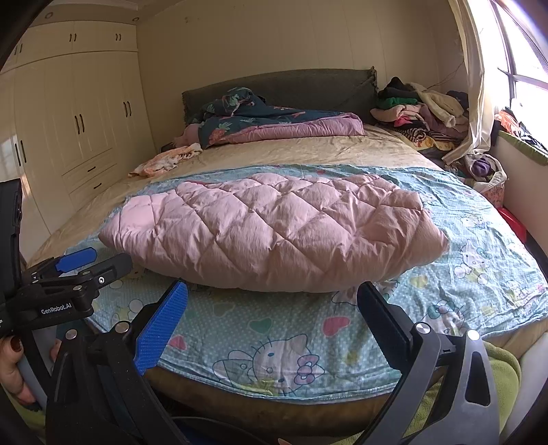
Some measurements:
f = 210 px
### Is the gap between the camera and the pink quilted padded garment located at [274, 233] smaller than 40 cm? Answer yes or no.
yes

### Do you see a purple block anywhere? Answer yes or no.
no

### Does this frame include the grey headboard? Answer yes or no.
yes

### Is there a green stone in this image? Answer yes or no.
no

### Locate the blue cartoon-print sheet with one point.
[281, 328]

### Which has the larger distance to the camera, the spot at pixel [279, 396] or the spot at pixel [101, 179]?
the spot at pixel [101, 179]

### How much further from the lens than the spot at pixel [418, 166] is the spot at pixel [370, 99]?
about 101.8 cm

